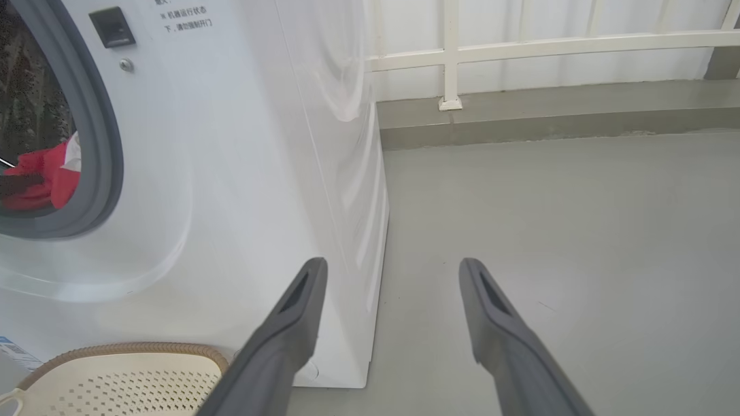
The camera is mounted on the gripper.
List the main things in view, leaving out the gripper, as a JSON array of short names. ["washing machine", "red and white fabric", "basket", "railing", "low kerb", "floor"]
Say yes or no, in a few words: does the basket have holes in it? Yes, it has many small holes.
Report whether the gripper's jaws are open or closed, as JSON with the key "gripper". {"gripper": "open"}
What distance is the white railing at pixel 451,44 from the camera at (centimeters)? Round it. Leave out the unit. 99
